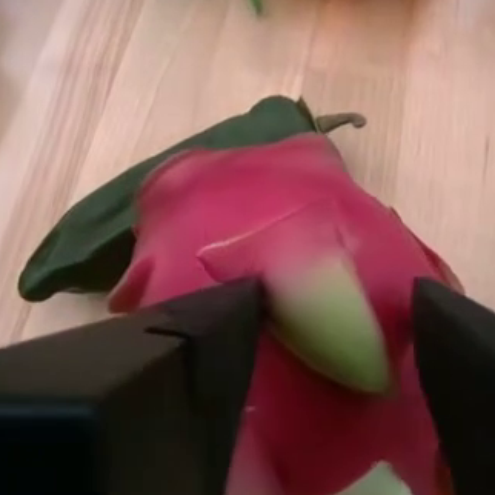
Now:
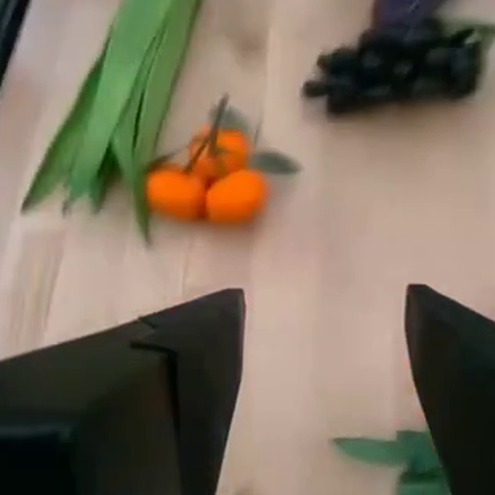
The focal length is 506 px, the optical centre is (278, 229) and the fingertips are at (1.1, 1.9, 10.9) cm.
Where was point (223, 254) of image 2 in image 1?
[367, 24]
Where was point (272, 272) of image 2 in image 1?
[444, 44]
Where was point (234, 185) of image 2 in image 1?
out of view
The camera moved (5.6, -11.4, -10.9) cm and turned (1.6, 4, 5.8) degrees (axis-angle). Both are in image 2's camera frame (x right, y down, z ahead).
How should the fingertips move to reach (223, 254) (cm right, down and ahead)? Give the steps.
In image 1: (367, 24)
Lens distortion: small
Corrected for the turn = (367, 24) rotated by (-1.6, -4, -5.8) degrees = (310, 36)
Shift in y = 36 - 254 = -218 px
Pixels from centre = 36 - 229 = -193 px
Depth = (focal length * move down - pixels from centre * move ahead) / shift = (506 * (-11.4) - (-193) * (-10.9)) / (-218) = (-5768.4 - 2103.7) / (-218) = -7872.1 / (-218) = 36.1 cm
Right of the camera = (x - centre x) * depth / focal length = (223 - 278) * 36.1 / 506 = -3.9 cm
Down from the camera = (y - centre y) * depth / focal length = (254 - 229) * 36.1 / 506 = 1.8 cm
From the fingertips = (right, down, depth) - fingertips = (-3.9, 1.8, 36.1) - (1.1, 1.9, 10.9) = (-5.0, -0.1, 25.2) cm
Would closing now pinch that exact spot? no
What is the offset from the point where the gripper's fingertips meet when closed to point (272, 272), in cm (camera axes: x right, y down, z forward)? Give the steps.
In image 1: (444, 44)
Lens distortion: small
Corrected for the turn = (444, 44) rotated by (-1.6, -4, -5.8) degrees = (386, 50)
Shift in y = 50 - 272 = -222 px
Pixels from centre = 50 - 229 = -179 px
Depth = (focal length * move down - pixels from centre * move ahead) / shift = (506 * (-11.4) - (-179) * (-10.9)) / (-222) = (-5768.4 - 1951.1) / (-222) = -7719.5 / (-222) = 34.8 cm
Right of the camera = (x - centre x) * depth / focal length = (272 - 278) * 34.8 / 506 = -0.4 cm
Down from the camera = (y - centre y) * depth / focal length = (272 - 229) * 34.8 / 506 = 3.0 cm
From the fingertips = (right, down, depth) - fingertips = (-0.4, 3.0, 34.8) - (1.1, 1.9, 10.9) = (-1.5, 1.1, 23.9) cm
Would closing now pinch that exact spot? no
